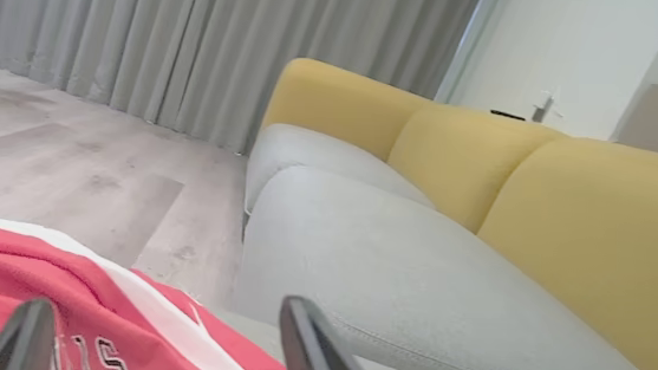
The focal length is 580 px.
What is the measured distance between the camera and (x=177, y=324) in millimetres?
257

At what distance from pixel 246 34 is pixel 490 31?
52.27 inches

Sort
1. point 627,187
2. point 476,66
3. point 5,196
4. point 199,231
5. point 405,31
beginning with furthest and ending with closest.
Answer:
1. point 405,31
2. point 476,66
3. point 199,231
4. point 5,196
5. point 627,187

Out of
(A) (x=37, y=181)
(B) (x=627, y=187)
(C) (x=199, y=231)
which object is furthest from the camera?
(C) (x=199, y=231)

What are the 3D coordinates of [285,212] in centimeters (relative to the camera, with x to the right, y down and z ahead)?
(-8.8, 5.6, 121.5)

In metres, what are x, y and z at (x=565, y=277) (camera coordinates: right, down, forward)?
(0.472, 0.197, 1.334)

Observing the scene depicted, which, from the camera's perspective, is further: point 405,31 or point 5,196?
point 405,31

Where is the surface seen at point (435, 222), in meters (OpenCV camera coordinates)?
(0.237, 0.093, 1.452)

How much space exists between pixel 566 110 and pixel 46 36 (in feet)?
9.458

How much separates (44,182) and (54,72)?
211.9 cm

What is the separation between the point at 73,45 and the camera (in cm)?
352.8

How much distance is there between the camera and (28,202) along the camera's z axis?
4.950ft

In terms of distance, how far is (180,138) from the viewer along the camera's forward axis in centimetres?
339.1

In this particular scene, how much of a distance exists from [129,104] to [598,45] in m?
2.499

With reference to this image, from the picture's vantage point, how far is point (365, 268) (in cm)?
84.5

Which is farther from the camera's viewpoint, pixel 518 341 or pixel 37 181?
pixel 37 181

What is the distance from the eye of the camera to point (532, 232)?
1.540 m

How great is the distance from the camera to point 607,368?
0.863m

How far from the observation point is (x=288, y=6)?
3682 mm

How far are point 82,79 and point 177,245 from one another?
7.744 ft

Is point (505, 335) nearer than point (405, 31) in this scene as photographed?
Yes

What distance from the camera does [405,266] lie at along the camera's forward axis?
90.2 cm

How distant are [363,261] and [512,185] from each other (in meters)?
0.982
